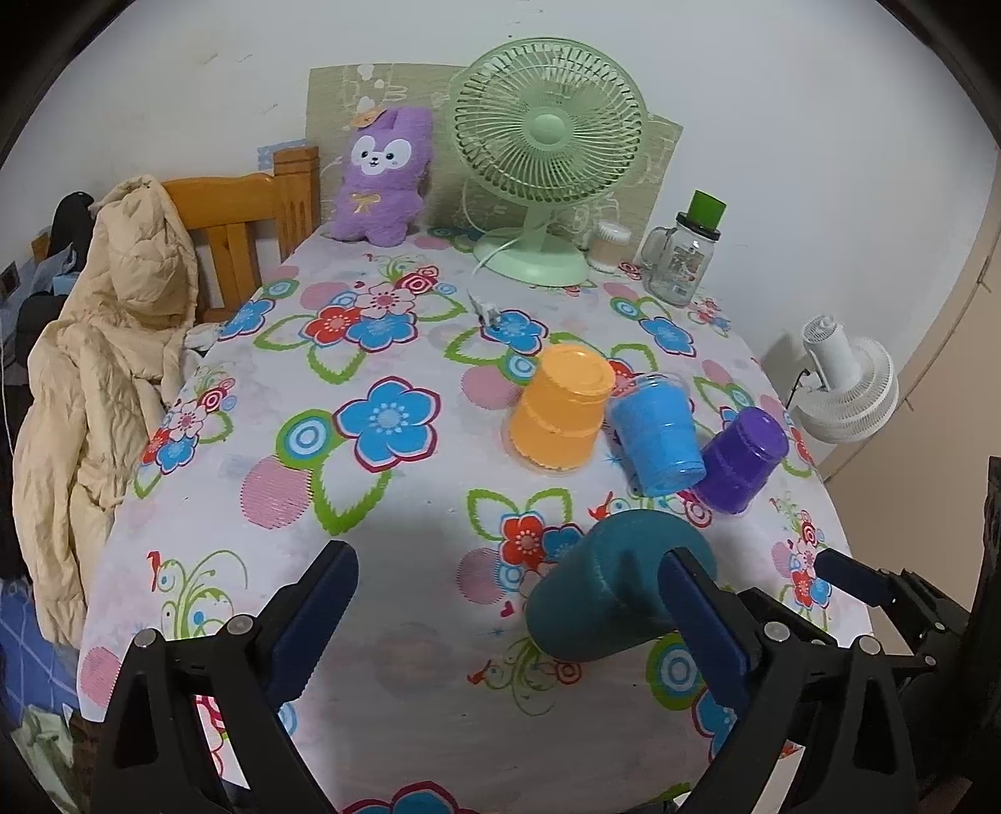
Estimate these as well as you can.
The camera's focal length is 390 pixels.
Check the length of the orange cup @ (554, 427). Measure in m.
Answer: 0.091 meters
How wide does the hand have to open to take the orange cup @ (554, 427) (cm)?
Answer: 5.9 centimeters
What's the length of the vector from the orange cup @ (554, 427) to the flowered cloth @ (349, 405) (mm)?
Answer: 168 millimeters
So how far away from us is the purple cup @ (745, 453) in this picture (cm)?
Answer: 25.4 centimeters
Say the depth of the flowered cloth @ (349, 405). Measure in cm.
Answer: 30.0 centimeters
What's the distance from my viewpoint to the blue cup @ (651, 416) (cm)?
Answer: 27.5 centimeters
